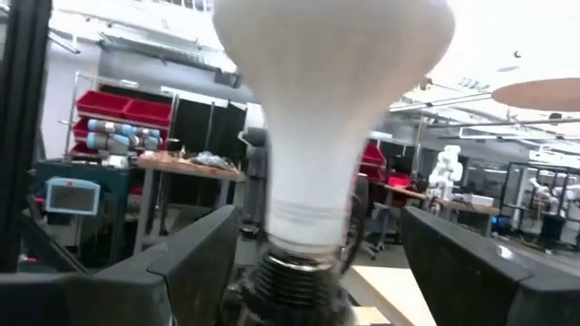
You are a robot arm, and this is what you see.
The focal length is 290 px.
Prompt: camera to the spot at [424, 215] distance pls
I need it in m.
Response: 0.09

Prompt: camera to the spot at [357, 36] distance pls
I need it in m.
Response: 0.10

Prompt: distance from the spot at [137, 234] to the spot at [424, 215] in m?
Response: 2.34

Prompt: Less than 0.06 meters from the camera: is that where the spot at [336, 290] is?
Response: No

